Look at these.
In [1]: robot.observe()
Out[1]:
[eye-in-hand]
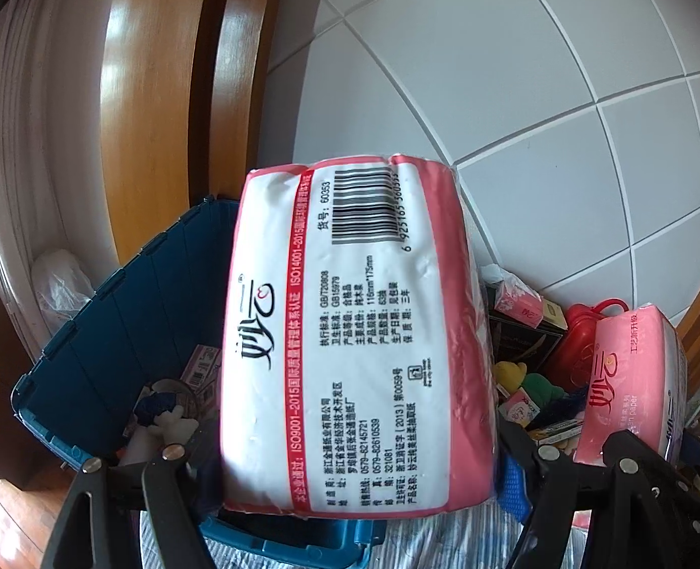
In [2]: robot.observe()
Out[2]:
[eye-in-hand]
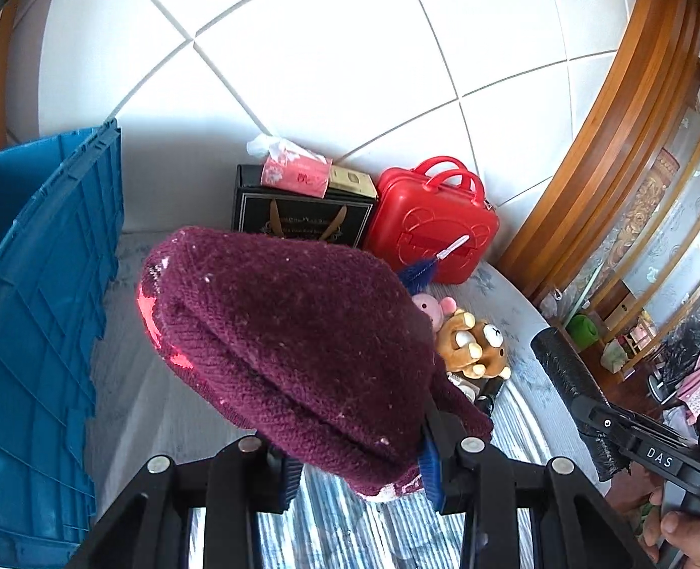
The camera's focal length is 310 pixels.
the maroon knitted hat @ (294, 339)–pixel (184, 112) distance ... 0.605 metres
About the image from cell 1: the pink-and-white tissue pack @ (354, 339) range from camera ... 0.078 metres
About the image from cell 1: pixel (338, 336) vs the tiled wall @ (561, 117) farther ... The tiled wall @ (561, 117)
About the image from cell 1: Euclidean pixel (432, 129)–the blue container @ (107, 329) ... 0.711 metres
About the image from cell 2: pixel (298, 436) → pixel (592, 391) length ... 0.254 metres
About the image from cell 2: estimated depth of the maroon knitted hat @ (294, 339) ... 0.073 metres
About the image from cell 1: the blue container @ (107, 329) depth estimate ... 0.341 metres
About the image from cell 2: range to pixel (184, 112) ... 0.466 metres
